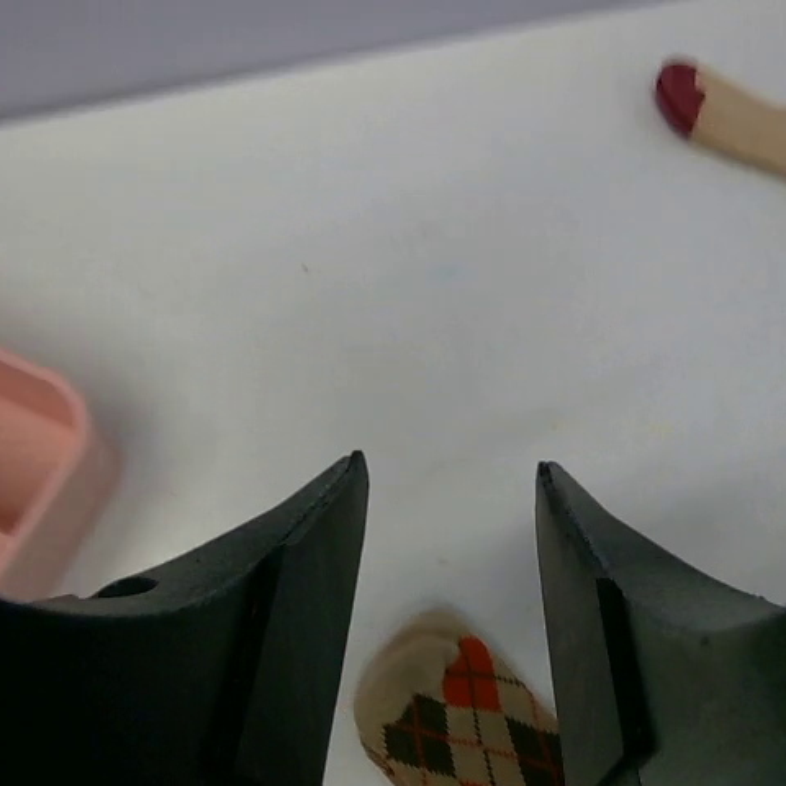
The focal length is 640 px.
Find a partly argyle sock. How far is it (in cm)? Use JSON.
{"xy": [447, 716], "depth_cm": 33.6}
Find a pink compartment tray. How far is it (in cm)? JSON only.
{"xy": [36, 514], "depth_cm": 24.8}
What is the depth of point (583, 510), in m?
0.110
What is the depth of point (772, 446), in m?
0.438
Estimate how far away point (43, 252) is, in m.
0.360
